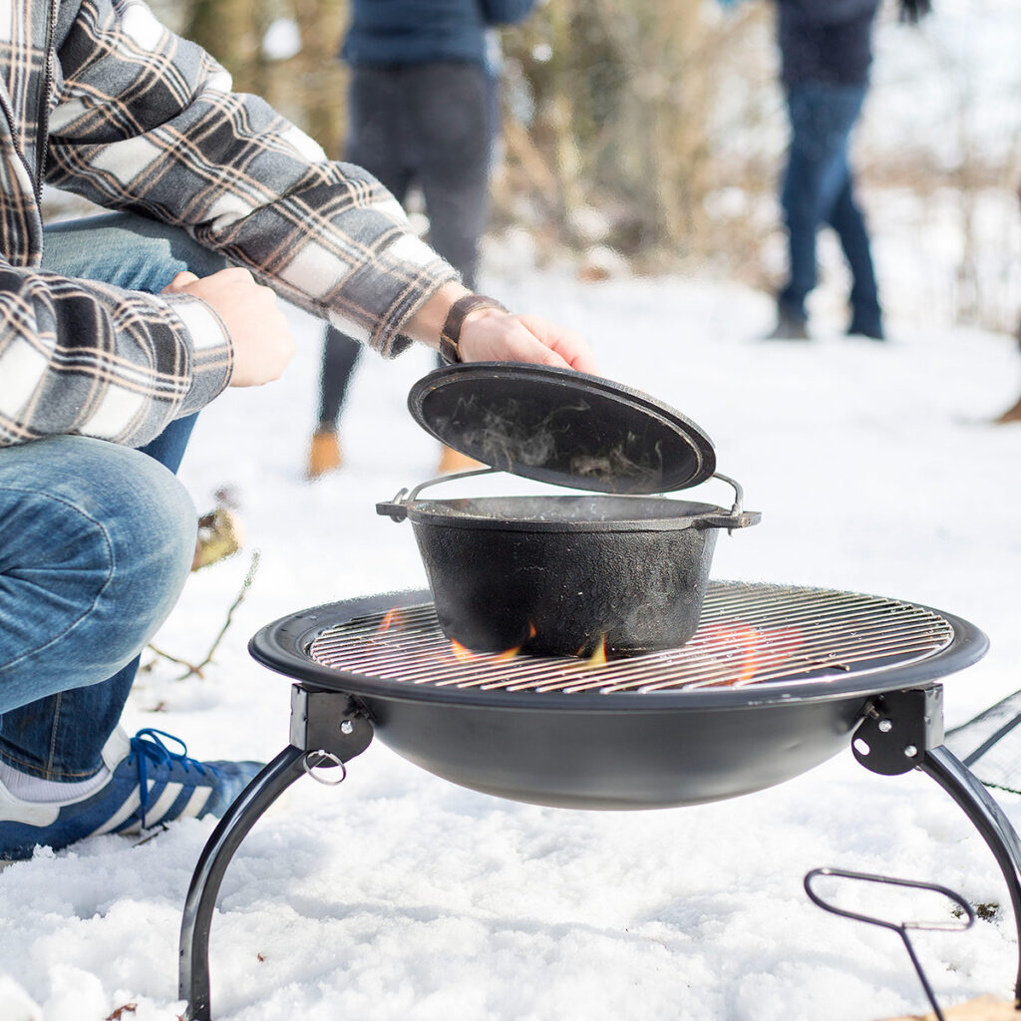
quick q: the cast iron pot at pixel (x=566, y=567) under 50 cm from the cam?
no

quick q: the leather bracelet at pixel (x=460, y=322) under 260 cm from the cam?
yes

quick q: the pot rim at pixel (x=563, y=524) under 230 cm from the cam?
yes

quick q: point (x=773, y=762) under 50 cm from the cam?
no

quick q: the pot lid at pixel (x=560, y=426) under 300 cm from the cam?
yes

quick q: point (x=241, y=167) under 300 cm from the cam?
yes

